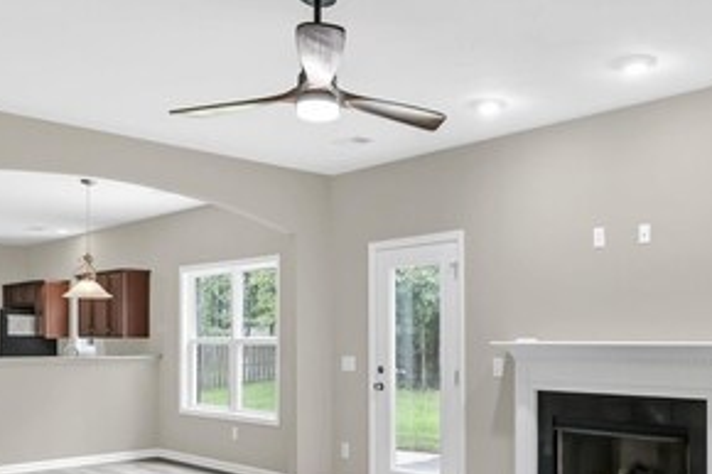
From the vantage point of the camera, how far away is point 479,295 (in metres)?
5.48

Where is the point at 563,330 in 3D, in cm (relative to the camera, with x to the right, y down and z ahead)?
(134, 60, 492)

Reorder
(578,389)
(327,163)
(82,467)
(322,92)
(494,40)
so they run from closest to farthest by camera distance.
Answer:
1. (322,92)
2. (494,40)
3. (578,389)
4. (327,163)
5. (82,467)

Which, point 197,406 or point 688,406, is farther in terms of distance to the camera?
point 197,406

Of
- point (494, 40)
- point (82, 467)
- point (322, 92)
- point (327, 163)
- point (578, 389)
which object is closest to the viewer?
point (322, 92)

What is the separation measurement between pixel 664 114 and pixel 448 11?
1.72 metres

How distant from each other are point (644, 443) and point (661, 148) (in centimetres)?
177

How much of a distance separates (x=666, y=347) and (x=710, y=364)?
0.26 m

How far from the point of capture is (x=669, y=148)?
4492 millimetres

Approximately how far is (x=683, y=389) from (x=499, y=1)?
2.34 metres

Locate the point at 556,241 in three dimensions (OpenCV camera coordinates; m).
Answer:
(1.31, 0.04, 5.04)

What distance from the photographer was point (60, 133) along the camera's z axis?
17.9 feet

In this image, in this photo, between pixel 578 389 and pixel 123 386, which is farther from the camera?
pixel 123 386

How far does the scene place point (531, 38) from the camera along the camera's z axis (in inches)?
150

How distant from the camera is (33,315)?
1030 centimetres

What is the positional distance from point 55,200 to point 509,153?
4978mm

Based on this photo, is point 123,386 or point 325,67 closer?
point 325,67

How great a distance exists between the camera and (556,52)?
3.98 m

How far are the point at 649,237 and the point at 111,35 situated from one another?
3043 mm

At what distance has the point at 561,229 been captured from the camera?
5022mm

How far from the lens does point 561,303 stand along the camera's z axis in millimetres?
4957

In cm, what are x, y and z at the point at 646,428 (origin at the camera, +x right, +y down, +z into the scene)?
(172, 113, 437)

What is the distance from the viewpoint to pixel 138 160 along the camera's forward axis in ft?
19.0
